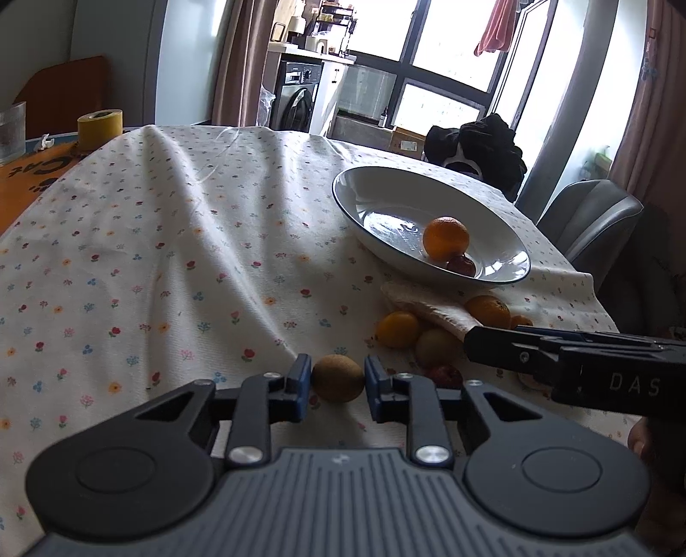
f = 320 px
Tell me: point (x=322, y=54) or point (x=275, y=206), which is nearer the camera?
point (x=275, y=206)

What is the range offset of point (x=397, y=67) behind point (x=241, y=299)?
82.6 in

Range to point (x=127, y=285)?
7.3 in

the depth at point (x=451, y=80)?
87.5 in

From this vantage point, how far off is point (x=103, y=414)?
4.7 in

I want to know how far point (x=451, y=80) is from point (x=322, y=54).
48.8 in

